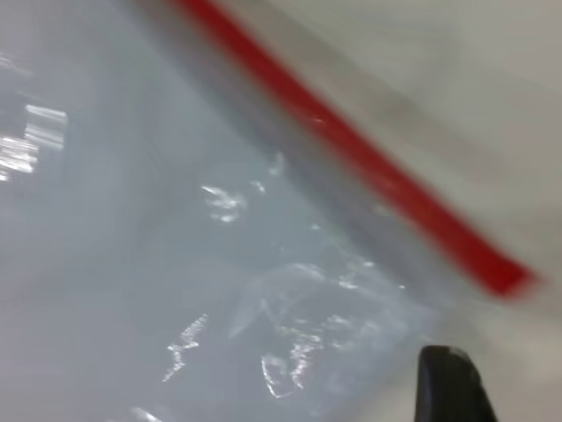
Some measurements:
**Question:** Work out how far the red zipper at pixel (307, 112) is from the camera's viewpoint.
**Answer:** 8.4 inches

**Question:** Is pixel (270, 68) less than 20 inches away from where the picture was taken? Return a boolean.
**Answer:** true

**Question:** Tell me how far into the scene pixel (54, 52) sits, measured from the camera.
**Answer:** 9.3 inches

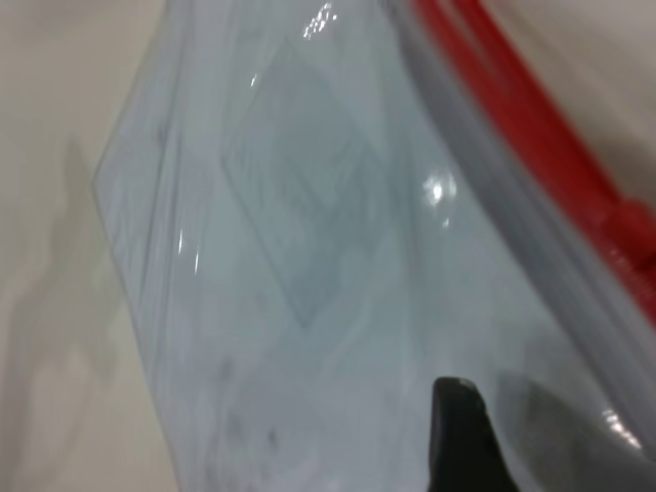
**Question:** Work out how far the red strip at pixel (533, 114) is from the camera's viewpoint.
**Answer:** 6.1 inches

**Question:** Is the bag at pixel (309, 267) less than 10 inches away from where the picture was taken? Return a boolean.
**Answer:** true

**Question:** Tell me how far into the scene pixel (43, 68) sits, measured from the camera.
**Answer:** 17.5 inches

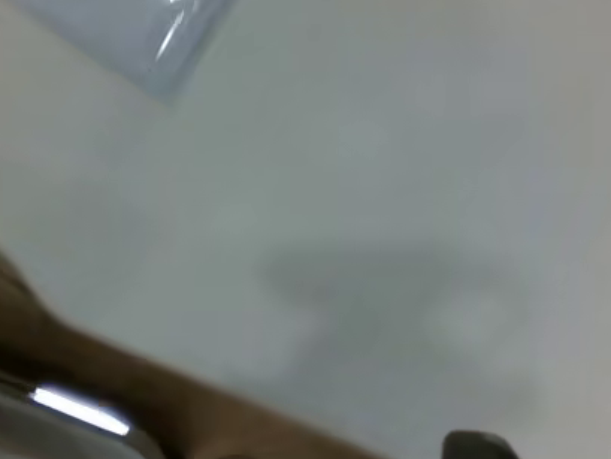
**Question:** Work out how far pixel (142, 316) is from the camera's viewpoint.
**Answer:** 19.6 inches

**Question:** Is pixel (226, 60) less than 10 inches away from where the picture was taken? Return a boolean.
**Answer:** false

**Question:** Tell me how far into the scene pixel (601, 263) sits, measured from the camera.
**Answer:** 20.1 inches

